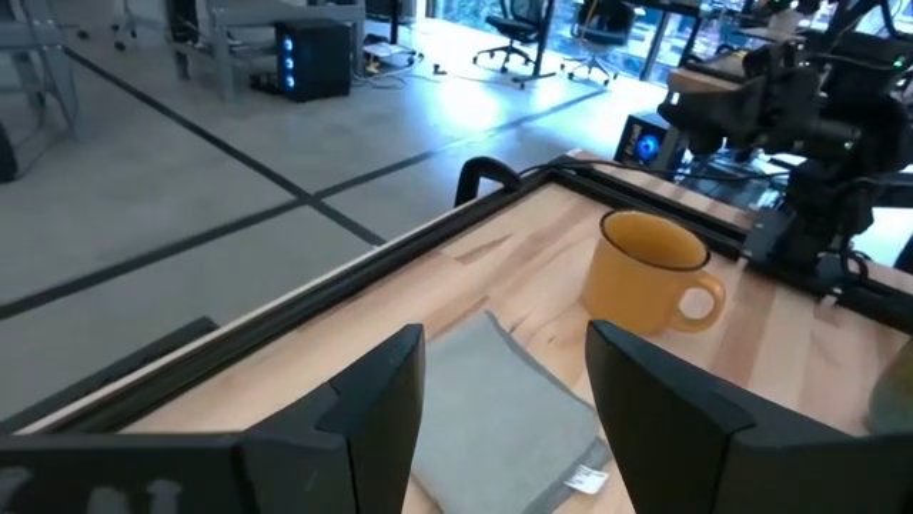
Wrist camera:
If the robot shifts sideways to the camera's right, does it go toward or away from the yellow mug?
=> toward
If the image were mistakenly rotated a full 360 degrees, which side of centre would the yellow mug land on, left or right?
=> right
